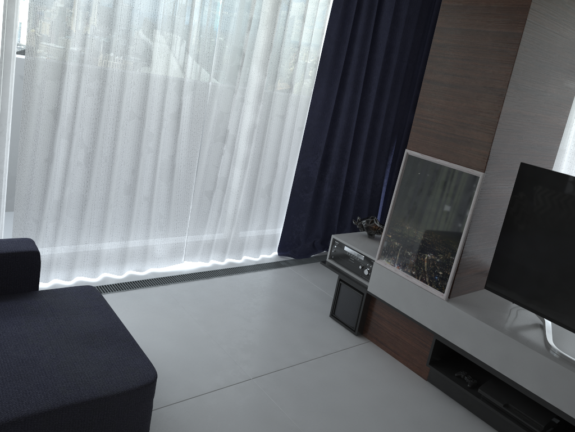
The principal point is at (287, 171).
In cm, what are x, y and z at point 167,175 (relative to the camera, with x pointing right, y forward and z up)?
(-80, 329, -3)

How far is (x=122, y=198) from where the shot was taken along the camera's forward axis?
3.16 m

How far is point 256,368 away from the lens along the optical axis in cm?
258

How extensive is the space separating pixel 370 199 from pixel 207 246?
1776mm

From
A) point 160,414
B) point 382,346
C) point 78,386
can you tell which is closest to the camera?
point 78,386

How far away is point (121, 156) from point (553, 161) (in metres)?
2.65

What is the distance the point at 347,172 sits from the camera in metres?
4.42

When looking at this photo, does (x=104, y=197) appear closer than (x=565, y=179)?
No

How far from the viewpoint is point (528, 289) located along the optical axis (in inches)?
97.8

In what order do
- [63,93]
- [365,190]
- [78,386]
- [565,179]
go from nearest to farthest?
[78,386], [565,179], [63,93], [365,190]

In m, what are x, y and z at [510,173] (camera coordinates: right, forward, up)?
(1.21, 2.68, -0.01)

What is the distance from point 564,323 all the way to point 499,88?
3.82ft

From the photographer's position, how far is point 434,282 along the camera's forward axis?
8.79 ft

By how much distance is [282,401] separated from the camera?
7.75 ft

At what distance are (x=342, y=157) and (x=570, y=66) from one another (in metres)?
1.91

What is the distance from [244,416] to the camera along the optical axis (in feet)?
7.28

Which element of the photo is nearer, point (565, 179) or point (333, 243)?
point (565, 179)

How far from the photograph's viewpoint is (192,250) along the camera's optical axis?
11.8 ft

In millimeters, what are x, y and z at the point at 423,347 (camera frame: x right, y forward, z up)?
(762, 2774, -981)

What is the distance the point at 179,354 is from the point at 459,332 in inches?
56.9

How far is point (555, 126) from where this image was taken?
2.87m

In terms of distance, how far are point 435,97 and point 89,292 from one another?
2068 millimetres

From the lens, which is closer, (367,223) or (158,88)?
(158,88)
